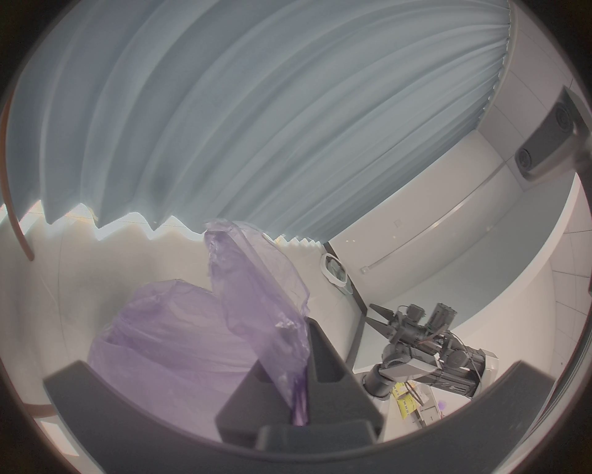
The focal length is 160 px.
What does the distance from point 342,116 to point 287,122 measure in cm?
24.9

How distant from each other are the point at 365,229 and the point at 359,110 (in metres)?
1.662

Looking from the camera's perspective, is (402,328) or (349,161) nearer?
(402,328)

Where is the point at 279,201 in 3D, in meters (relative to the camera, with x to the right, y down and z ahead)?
(-0.093, -0.205, 0.891)

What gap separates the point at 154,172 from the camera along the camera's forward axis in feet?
1.319

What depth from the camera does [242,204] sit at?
747mm

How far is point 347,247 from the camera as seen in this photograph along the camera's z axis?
82.58 inches

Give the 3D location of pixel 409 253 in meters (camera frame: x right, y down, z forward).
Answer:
(1.398, 0.194, 1.724)

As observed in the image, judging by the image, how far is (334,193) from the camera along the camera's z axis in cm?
104.2

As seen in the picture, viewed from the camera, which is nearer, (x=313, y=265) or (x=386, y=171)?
(x=386, y=171)

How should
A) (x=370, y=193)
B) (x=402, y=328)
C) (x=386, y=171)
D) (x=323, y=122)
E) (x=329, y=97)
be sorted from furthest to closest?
1. (x=370, y=193)
2. (x=386, y=171)
3. (x=323, y=122)
4. (x=329, y=97)
5. (x=402, y=328)

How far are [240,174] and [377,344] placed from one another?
1.458 meters

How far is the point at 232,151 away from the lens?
0.496 meters

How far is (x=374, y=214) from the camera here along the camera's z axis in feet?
6.334

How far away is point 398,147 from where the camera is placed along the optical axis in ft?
2.826

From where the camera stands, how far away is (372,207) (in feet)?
6.000

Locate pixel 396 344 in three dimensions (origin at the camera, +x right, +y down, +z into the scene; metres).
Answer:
(0.262, 0.276, 0.325)

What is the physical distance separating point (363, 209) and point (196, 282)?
1715mm

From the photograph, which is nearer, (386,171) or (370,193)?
(386,171)

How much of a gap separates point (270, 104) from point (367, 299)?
7.333ft

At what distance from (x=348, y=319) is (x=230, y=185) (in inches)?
64.12

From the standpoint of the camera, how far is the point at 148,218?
49.6cm

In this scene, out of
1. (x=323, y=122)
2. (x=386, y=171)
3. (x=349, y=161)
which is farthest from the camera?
(x=386, y=171)
